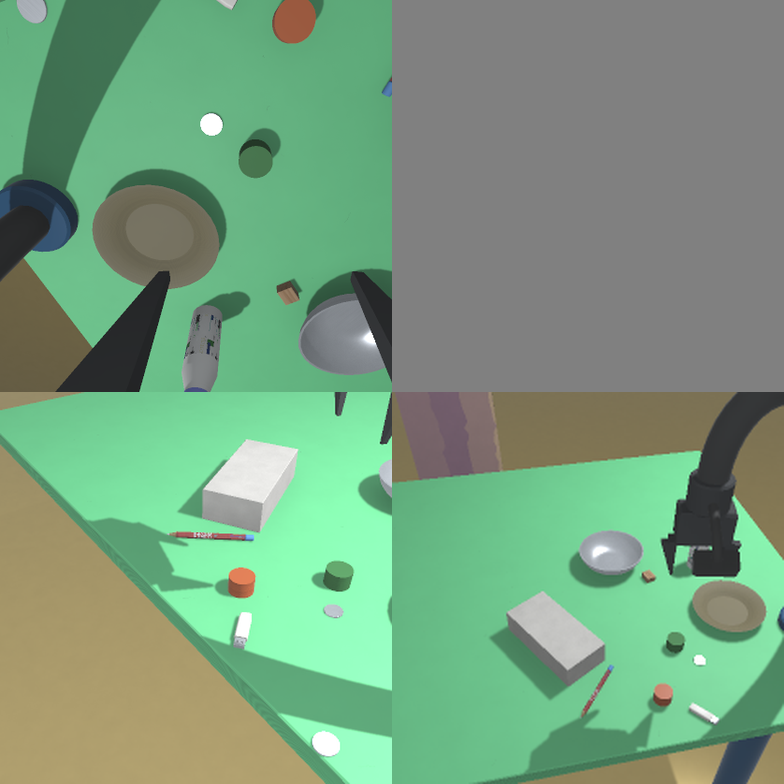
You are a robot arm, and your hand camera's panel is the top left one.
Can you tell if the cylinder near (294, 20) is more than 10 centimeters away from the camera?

Yes

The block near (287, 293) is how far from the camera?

Approximately 37.1 centimeters.

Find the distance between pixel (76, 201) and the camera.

36.7 centimeters from the camera.

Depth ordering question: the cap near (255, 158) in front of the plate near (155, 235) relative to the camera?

Yes

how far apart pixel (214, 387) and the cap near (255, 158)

Somewhere around 43.1 centimeters.

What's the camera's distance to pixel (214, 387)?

50.9 centimeters.

